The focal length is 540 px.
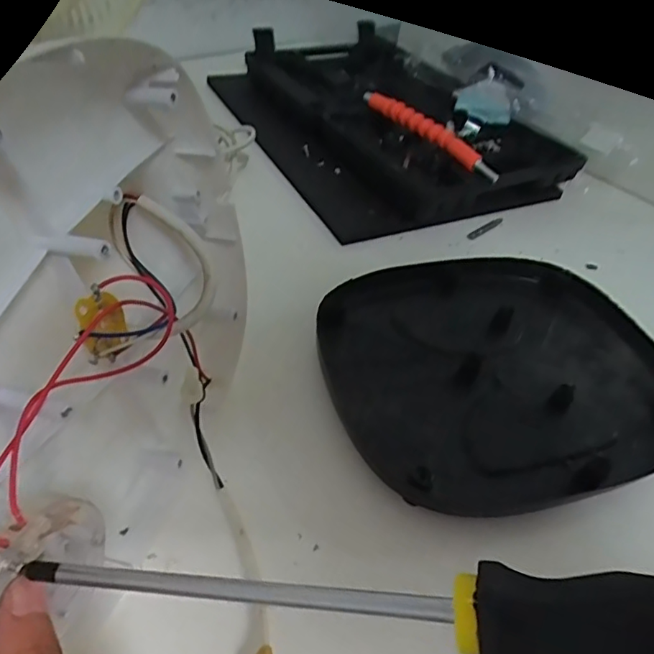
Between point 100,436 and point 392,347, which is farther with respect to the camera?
point 392,347

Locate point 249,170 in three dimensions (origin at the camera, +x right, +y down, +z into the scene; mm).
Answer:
(-74, -150, 519)

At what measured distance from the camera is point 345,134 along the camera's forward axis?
500mm

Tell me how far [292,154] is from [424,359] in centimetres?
27.4

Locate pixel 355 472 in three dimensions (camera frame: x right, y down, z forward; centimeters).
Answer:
(1.5, 7.7, 28.7)

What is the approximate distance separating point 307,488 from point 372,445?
0.144 feet

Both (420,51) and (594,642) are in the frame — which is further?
(420,51)

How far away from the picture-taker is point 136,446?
0.271 metres

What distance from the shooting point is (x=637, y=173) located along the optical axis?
0.568 meters

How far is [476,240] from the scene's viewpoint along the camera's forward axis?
1.547 feet

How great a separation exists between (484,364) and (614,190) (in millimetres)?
342

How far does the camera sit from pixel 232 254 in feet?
0.961

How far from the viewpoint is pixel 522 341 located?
1.241 feet

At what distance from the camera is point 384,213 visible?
472mm

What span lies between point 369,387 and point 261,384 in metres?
0.067

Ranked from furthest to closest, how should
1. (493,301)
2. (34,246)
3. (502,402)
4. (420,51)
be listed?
(420,51) → (493,301) → (502,402) → (34,246)

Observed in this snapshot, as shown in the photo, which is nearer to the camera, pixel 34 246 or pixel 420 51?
pixel 34 246

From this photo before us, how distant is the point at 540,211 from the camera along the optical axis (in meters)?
0.530

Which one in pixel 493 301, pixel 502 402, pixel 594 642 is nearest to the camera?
pixel 594 642

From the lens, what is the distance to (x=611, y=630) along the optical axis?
4.53 inches

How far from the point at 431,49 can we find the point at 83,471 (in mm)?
598

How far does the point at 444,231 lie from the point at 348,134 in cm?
13.0

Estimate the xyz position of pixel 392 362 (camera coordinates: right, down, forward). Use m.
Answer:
(0.042, 0.023, 0.347)
